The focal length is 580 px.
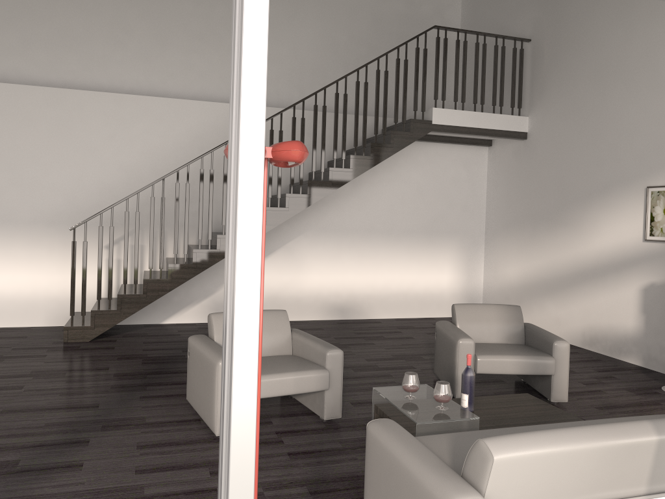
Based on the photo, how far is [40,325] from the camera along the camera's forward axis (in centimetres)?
722

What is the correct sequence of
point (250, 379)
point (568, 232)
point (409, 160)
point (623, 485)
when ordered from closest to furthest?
point (250, 379), point (623, 485), point (568, 232), point (409, 160)

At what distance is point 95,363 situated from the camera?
557cm

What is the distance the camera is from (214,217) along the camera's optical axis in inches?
309

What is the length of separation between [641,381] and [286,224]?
15.5 feet

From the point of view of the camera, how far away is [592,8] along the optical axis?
700 centimetres

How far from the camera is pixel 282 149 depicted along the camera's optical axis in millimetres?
2333

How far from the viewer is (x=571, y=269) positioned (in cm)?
722

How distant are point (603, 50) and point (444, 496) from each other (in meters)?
6.33

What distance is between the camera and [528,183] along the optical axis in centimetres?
808

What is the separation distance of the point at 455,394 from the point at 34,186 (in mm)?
5638

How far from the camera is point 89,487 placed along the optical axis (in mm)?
3070

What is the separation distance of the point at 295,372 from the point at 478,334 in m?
2.08

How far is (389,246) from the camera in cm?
863

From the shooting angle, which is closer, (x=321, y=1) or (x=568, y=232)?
(x=568, y=232)

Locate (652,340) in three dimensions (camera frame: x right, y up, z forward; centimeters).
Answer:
(336, -118, 603)

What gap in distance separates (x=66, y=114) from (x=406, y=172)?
4735 mm

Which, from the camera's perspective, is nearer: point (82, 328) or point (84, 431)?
point (84, 431)

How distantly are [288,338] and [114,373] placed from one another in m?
1.79

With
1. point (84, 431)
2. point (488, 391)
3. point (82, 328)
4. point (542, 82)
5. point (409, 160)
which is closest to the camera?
point (84, 431)

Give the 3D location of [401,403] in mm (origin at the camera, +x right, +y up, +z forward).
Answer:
(426, -1087, 3543)

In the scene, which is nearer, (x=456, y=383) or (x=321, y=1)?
(x=456, y=383)

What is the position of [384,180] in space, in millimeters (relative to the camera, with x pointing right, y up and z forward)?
(770, 699, 8578)
